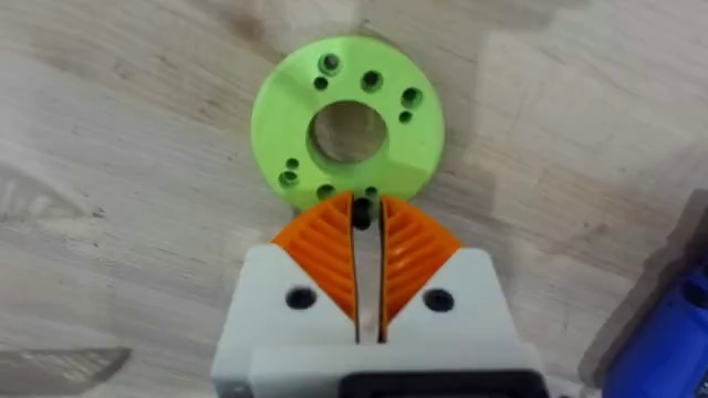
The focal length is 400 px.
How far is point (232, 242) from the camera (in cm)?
23.0
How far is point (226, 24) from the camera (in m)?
0.180
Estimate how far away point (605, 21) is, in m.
0.180
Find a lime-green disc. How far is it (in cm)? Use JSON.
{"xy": [350, 67], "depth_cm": 16.9}
